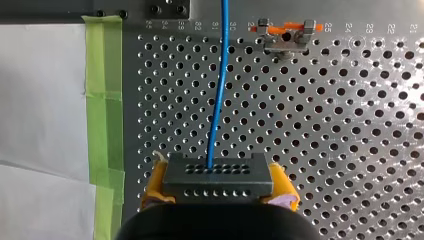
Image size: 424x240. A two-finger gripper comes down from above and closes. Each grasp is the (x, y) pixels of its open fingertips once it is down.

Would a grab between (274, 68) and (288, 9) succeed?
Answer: Yes

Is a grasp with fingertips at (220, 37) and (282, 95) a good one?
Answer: No

